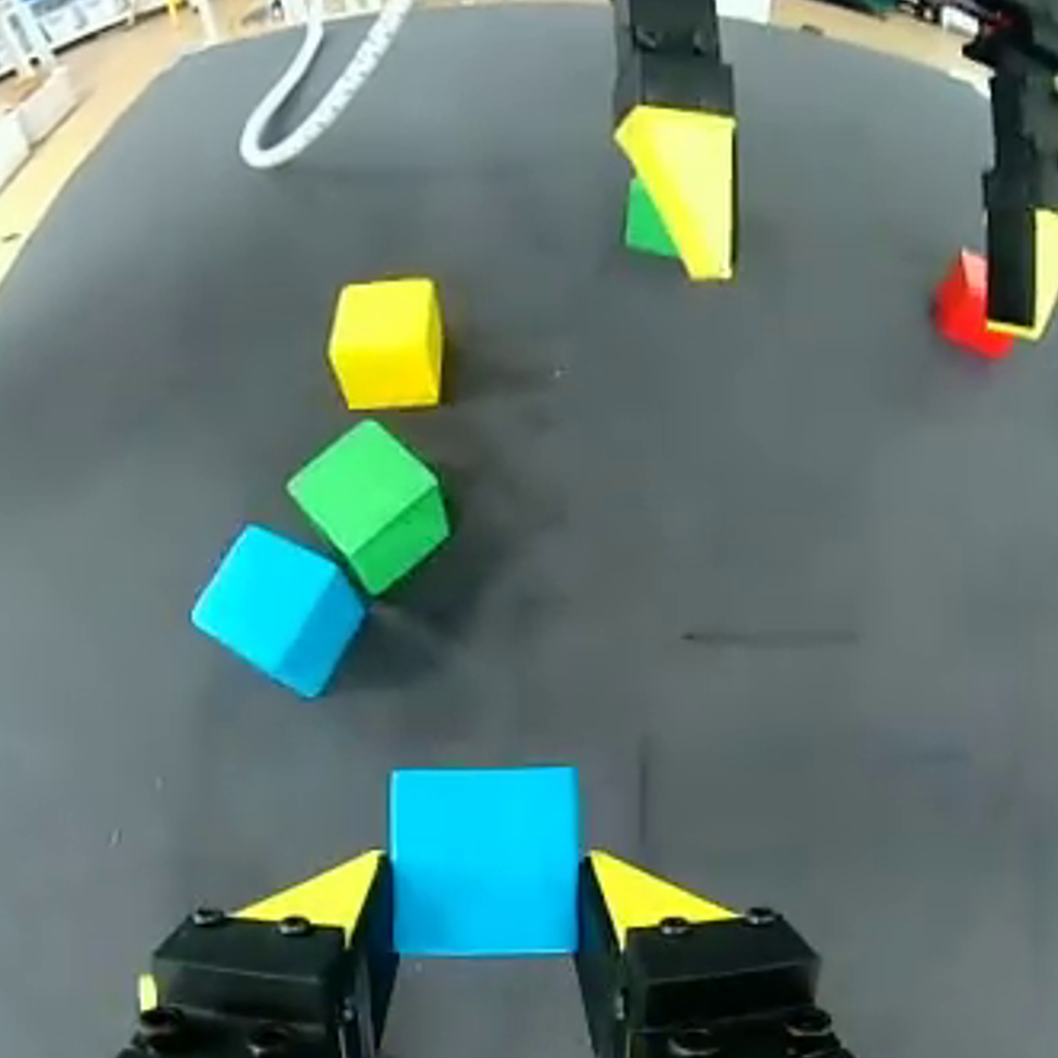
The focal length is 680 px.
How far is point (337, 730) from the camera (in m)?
0.176
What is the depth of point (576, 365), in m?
0.216
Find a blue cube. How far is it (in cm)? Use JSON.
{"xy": [279, 605], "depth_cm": 15.7}
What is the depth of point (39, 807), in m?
0.170
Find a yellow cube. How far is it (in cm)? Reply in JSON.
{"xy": [385, 343], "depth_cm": 18.5}
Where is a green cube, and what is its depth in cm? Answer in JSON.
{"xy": [365, 493], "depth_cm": 16.7}
